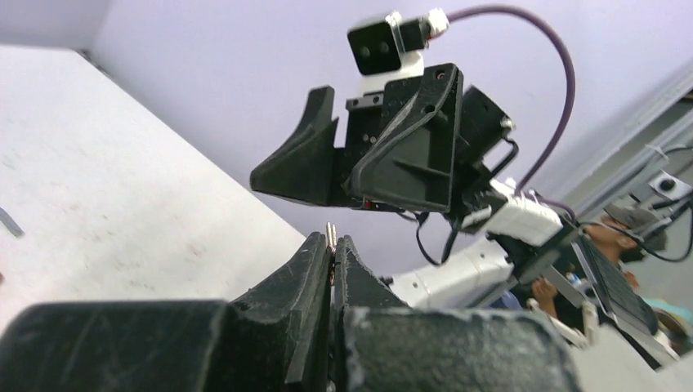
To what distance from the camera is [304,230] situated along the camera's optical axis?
830 mm

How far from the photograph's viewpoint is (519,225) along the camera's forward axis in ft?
1.496

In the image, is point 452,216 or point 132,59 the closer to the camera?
point 452,216

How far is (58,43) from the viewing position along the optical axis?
0.709m

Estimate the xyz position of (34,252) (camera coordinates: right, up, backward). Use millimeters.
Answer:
(-340, -58, -384)

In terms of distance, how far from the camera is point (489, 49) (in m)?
0.727

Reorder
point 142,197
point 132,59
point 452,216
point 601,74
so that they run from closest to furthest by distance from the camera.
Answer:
point 452,216, point 142,197, point 601,74, point 132,59

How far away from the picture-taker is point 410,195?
215mm

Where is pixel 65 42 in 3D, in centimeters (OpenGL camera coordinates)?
(-57.6, 32.7, -72.2)

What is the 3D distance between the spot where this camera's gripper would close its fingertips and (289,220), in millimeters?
705

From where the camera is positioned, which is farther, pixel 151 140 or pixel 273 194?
pixel 151 140

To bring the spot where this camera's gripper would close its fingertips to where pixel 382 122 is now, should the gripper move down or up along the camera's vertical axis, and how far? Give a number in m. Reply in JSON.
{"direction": "up", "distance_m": 0.076}

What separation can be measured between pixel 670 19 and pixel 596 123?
8.70 inches

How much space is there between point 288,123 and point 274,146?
0.063 metres

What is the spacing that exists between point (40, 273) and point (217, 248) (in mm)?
241

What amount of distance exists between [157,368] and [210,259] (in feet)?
1.860

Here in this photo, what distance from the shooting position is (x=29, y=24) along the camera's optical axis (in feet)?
2.096

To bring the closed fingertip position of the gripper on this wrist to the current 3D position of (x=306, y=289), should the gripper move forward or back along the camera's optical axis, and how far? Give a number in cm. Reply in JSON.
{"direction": "back", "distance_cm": 6.2}

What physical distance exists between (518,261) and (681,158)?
0.415 metres

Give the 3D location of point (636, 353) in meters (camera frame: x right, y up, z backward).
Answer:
(1.796, -0.942, -2.152)

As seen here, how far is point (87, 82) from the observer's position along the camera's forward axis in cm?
67.4

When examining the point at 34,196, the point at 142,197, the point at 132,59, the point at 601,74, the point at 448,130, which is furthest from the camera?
the point at 132,59

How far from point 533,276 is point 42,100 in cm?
82.6

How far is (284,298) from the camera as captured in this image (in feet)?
0.262

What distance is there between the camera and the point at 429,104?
0.738 ft

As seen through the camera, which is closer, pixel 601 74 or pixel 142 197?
pixel 142 197

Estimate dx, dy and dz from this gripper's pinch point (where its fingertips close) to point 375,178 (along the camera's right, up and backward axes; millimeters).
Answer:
(22, 29, -43)
